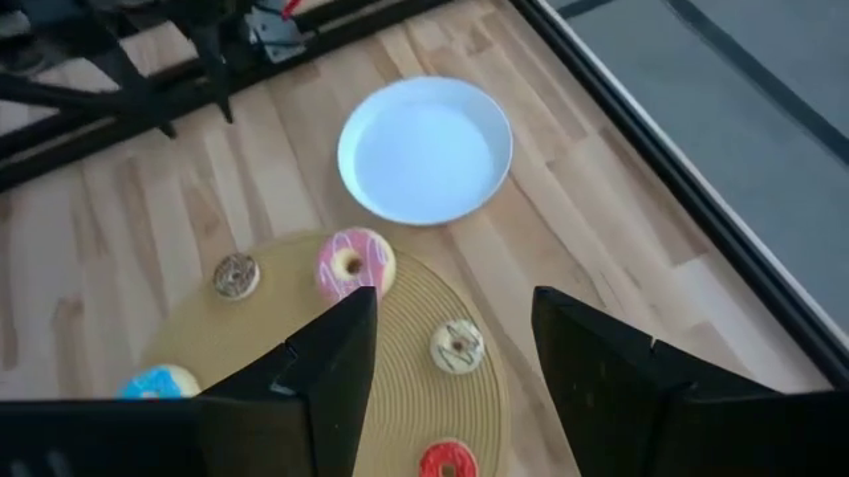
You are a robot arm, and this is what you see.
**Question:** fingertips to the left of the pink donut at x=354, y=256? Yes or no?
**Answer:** no

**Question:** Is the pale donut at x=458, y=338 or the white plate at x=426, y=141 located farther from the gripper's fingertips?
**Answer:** the white plate

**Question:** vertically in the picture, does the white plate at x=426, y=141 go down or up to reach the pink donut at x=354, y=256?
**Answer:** down

